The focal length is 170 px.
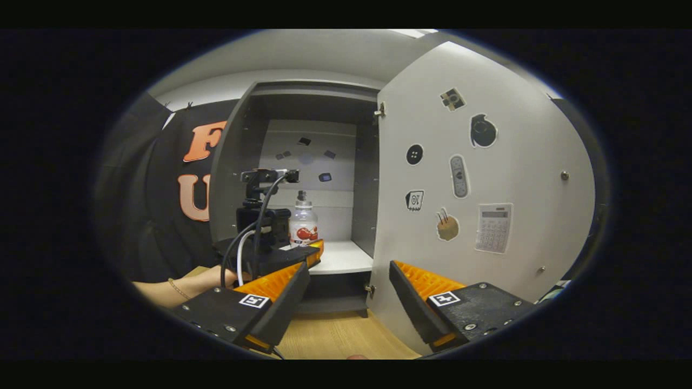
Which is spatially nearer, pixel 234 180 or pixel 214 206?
pixel 214 206

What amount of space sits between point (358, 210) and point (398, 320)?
0.428 meters

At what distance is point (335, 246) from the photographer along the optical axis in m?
0.574

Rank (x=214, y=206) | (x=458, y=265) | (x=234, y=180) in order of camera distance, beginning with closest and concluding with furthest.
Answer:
(x=458, y=265) → (x=214, y=206) → (x=234, y=180)

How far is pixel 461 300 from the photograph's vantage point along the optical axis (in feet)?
0.181

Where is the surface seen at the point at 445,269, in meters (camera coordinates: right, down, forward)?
(0.138, 0.098, 0.178)

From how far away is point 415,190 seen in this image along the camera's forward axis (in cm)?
25.9

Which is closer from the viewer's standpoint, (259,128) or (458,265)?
(458,265)

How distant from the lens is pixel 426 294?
8.0cm

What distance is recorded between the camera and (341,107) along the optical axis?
44.7 centimetres

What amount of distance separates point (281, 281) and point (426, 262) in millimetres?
213

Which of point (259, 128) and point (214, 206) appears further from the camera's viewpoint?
point (259, 128)

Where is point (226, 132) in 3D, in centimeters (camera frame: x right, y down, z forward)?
(-26.5, -18.7, 23.8)

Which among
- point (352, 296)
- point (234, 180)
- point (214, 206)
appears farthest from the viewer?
point (352, 296)

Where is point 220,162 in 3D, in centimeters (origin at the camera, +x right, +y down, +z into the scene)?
(-26.7, -10.8, 24.9)

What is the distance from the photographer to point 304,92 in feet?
1.102

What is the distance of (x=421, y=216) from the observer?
9.55 inches

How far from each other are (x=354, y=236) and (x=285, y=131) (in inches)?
22.07

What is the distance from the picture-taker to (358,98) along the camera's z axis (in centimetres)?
37.4

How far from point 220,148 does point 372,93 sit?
454mm

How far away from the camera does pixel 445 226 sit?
0.191 metres

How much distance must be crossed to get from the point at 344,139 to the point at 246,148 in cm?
40.5

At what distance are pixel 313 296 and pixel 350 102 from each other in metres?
0.729
